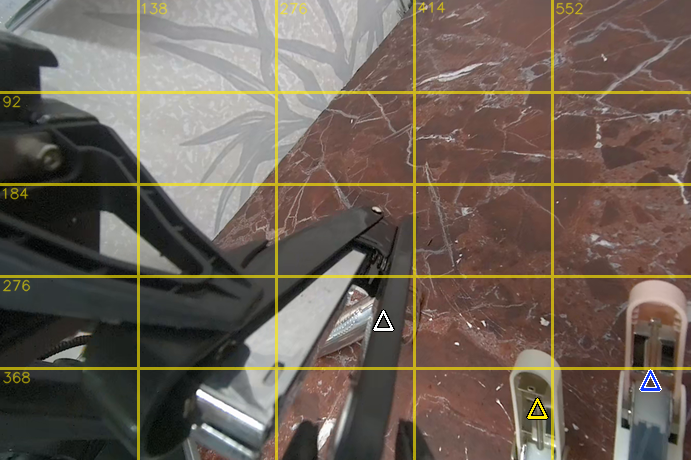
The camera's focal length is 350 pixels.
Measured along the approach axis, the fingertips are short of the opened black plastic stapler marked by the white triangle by 15 mm.
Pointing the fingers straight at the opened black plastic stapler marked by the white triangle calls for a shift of 9 mm right and 25 mm up.
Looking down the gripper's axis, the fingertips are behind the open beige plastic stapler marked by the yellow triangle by 67 mm.
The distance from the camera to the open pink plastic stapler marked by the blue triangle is 186 mm.
